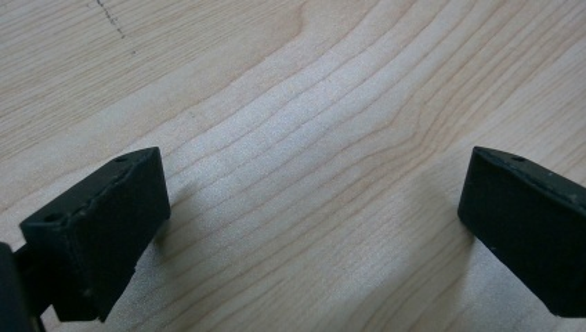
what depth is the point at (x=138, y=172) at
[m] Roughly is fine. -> ~0.07 m.
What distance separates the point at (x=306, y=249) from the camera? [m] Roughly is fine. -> ~0.09 m.
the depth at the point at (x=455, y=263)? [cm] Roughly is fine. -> ~9 cm.
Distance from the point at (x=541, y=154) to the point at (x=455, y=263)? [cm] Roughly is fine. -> ~6 cm.
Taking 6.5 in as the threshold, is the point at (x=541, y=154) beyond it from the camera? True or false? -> False.
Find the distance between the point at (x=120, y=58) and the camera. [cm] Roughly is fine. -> ~12 cm.
